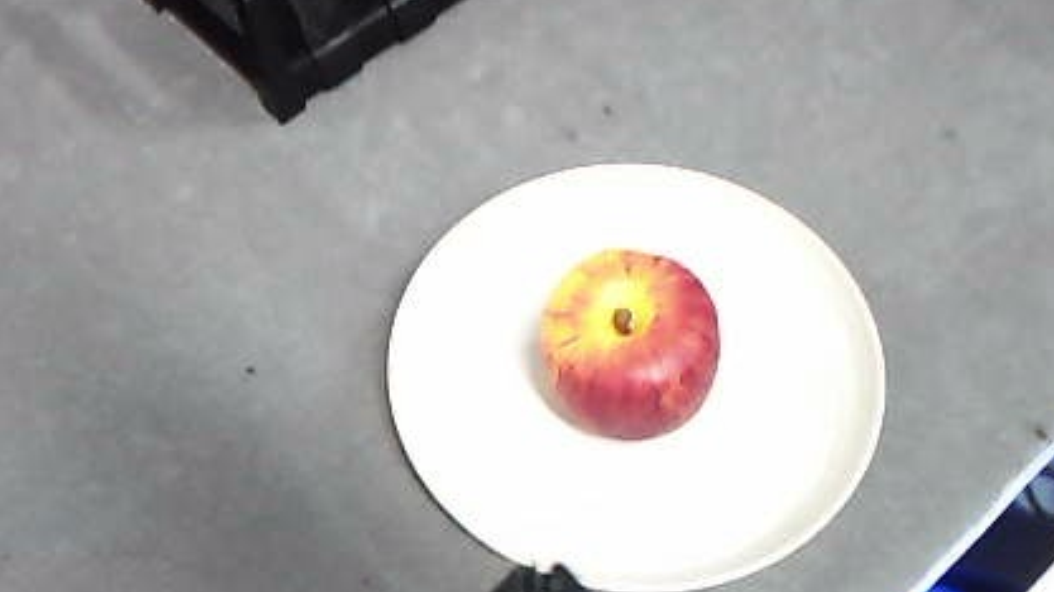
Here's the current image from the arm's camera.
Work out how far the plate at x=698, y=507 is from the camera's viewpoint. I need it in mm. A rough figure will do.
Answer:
446 mm
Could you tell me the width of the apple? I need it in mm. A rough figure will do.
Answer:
70 mm
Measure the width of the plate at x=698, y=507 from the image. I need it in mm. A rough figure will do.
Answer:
202 mm
